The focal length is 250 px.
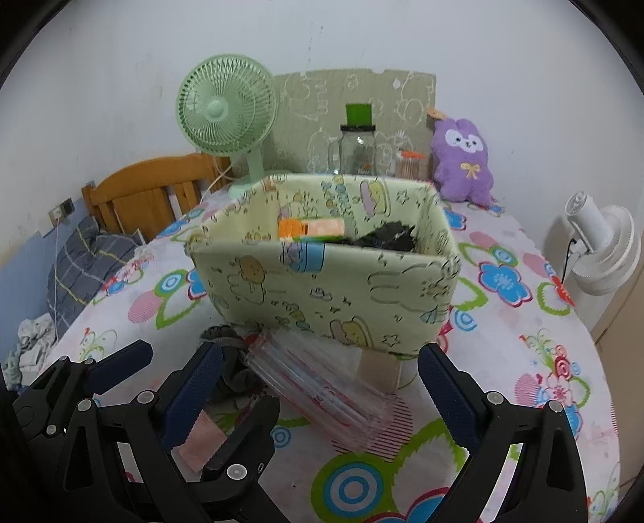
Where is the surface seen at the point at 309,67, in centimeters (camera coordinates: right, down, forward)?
(-2.5, -50.3, 44.3)

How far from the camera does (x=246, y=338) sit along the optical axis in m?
0.218

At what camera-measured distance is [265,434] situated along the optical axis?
0.274ft

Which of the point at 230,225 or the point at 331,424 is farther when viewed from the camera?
the point at 230,225

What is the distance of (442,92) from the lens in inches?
16.25

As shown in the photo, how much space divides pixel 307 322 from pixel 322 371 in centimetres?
4.4

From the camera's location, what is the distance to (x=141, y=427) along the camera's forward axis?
5.0 centimetres

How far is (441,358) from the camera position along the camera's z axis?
9.4cm

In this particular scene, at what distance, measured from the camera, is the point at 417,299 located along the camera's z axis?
14.6 cm

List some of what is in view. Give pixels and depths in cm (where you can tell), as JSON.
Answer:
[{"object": "beige block", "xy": [382, 370], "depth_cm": 17.0}, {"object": "green fan", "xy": [226, 113], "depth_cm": 34.9}, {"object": "green cartoon-print fabric box", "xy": [322, 290], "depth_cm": 16.3}, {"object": "purple plush", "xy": [463, 161], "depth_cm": 40.2}, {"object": "white fan", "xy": [604, 250]}, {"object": "orange packet", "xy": [312, 229], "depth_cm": 24.3}]

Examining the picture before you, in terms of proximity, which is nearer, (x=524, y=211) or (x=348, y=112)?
(x=348, y=112)

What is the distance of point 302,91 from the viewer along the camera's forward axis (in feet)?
1.606

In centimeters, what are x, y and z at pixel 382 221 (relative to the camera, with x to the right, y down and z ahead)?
(7.0, -6.1, 26.8)

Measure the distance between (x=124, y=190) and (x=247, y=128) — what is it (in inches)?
30.08

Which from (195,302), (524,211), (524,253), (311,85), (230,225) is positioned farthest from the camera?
(524,211)

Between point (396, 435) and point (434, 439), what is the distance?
0.029 metres

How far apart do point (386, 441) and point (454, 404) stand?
3.54 inches

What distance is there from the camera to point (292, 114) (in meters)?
0.532
